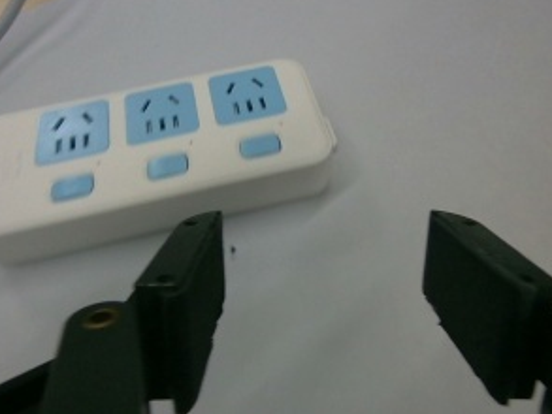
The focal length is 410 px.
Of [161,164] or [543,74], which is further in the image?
[543,74]

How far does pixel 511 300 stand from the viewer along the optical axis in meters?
0.069

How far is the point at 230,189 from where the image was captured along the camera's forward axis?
0.180m

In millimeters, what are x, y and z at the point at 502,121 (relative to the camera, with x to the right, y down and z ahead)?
(125, -48, 221)

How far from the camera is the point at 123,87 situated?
9.87 inches

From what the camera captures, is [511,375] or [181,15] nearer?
[511,375]

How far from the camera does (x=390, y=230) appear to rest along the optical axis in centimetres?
19.1

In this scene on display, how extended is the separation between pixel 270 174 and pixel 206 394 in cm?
9.3

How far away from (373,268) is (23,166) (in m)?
0.164

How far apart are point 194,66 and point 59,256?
13.8cm

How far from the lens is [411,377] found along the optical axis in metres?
0.158

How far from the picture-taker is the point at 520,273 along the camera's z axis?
0.070 m

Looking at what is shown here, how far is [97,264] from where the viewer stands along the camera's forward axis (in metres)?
0.192

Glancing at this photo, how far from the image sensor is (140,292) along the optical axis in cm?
7.3

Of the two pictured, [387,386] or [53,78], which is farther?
[53,78]

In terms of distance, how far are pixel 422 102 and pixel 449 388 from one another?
15.2 centimetres

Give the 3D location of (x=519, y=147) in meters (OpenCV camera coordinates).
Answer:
(0.129, -0.032, 0.211)
